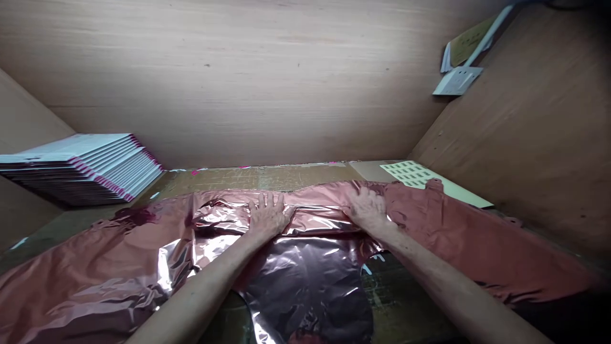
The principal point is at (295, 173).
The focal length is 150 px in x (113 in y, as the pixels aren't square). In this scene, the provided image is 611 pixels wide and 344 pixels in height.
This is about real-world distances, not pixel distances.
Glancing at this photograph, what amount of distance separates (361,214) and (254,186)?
1.115 feet

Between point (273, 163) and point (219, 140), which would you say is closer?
point (219, 140)

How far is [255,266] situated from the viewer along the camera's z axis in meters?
0.28

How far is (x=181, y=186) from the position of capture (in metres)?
0.49

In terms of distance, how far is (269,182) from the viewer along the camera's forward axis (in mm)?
524

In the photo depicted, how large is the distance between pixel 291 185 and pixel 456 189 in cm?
54.4

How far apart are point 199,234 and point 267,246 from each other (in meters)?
0.16

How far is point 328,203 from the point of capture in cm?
44.0

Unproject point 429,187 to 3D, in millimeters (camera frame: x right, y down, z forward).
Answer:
(459, 65, 515)

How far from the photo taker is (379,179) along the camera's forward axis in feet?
3.23

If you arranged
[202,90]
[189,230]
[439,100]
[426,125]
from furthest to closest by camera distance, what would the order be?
[426,125]
[439,100]
[202,90]
[189,230]

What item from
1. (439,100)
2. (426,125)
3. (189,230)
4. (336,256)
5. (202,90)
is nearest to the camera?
(336,256)

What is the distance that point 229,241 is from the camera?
33.3 cm

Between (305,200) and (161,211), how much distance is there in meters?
0.39

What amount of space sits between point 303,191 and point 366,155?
0.39m

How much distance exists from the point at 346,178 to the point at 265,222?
34.6 centimetres

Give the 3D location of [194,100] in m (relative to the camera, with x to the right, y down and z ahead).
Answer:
(-0.288, -0.278, 0.432)

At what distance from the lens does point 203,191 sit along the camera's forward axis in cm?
47.5

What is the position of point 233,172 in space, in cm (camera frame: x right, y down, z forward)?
(-23.3, -0.5, 56.9)

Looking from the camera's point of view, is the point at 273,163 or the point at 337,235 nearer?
the point at 337,235

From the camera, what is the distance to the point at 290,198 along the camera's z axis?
456mm

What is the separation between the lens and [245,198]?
446mm
